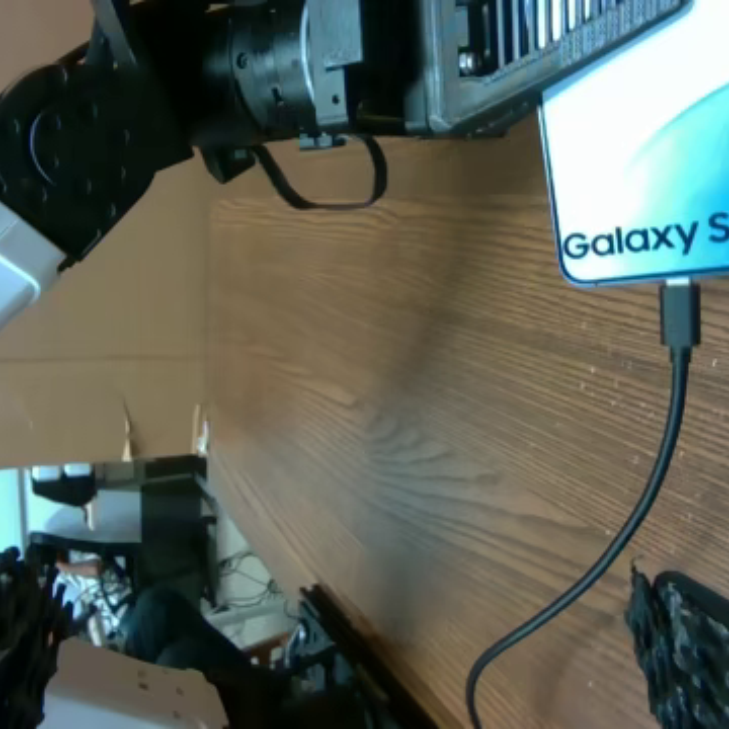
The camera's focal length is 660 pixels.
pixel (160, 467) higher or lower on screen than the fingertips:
higher
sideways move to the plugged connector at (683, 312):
104 millimetres right
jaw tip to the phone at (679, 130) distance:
175 millimetres
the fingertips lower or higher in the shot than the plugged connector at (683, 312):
lower
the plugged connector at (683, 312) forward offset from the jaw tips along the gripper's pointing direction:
129 millimetres
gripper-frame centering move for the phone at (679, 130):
96 millimetres right and 53 millimetres up
